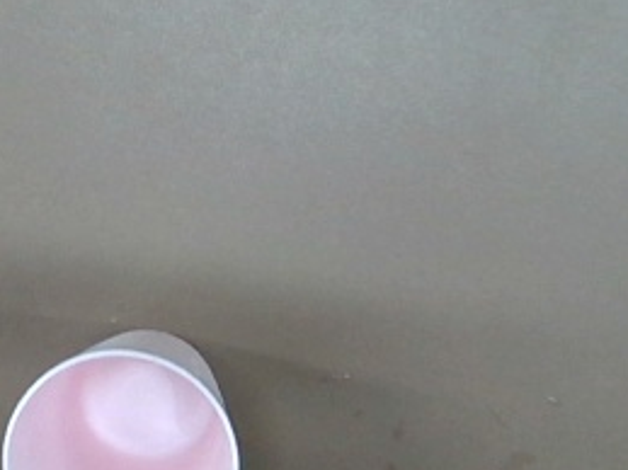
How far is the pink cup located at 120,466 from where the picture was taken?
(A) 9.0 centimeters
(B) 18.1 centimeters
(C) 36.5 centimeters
(C) 36.5 centimeters
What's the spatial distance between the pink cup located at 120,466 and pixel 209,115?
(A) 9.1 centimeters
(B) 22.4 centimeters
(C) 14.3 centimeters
(C) 14.3 centimeters
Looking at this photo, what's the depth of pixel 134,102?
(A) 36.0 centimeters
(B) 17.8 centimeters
(A) 36.0 centimeters
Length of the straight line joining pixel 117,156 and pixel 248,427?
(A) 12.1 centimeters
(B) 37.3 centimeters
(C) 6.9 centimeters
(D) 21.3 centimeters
(A) 12.1 centimeters
